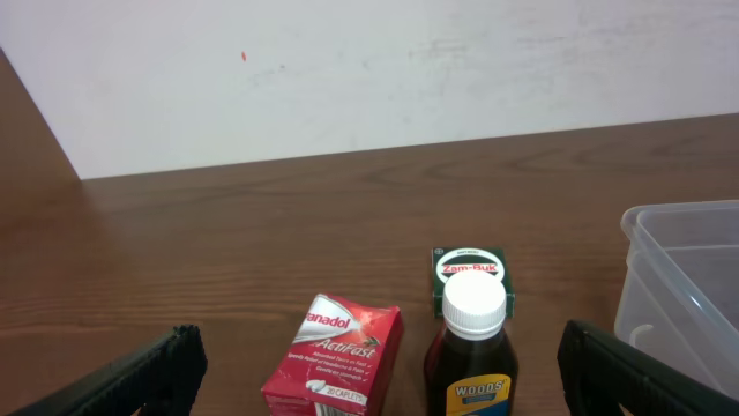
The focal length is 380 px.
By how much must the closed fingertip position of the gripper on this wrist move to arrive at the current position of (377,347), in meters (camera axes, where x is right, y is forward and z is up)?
(0.004, 0.156, -0.059)

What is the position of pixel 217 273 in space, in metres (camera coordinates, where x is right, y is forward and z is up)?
(-0.165, 0.397, -0.068)

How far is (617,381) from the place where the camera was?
0.239ft

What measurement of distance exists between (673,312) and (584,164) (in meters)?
0.342

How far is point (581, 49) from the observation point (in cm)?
52.6

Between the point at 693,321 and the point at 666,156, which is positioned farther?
the point at 666,156

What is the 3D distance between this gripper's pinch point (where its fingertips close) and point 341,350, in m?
0.170

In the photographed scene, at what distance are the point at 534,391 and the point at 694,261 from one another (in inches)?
5.52

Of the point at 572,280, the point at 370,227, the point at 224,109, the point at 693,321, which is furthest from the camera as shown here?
the point at 224,109

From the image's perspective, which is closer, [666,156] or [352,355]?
[352,355]

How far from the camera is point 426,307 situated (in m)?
0.323

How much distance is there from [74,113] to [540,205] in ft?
2.322

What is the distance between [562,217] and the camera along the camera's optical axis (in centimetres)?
40.5

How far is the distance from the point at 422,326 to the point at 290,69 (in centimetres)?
42.0

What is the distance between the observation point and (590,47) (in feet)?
1.721

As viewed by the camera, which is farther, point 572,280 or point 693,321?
point 572,280

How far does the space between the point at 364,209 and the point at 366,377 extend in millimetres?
256

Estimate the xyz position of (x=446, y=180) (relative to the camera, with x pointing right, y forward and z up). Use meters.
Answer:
(0.099, 0.505, 0.038)

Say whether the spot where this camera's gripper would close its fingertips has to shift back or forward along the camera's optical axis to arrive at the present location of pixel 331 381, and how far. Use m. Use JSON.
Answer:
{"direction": "forward", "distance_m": 0.138}

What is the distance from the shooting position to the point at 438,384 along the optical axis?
0.203 metres

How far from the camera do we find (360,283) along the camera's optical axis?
1.174 ft

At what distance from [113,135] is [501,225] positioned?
621 millimetres

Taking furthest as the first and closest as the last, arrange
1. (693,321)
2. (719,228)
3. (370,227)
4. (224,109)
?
(224,109)
(370,227)
(719,228)
(693,321)

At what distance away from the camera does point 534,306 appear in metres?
0.309

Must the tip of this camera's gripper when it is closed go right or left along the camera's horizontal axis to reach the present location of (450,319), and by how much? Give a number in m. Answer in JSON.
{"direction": "right", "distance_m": 0.039}

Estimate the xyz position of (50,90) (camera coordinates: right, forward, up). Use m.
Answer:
(-0.501, 0.576, 0.184)

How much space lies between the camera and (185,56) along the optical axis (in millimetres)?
544
